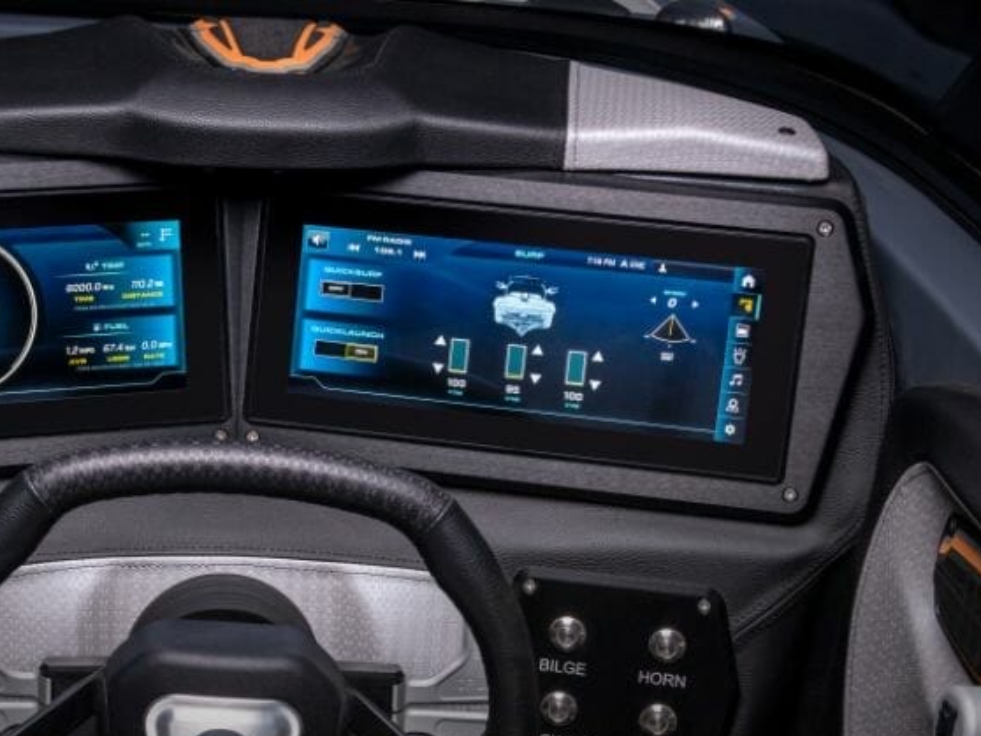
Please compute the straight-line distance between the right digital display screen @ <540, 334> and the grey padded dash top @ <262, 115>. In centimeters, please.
~22.6 cm
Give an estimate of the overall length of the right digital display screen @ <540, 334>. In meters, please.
It comes to about 0.338 m.
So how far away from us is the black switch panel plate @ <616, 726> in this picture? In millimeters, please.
It's 1673 mm away.
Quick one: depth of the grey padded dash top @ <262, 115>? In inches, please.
That's 62.3 in.
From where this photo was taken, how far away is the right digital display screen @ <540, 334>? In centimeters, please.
162.6 cm or so.
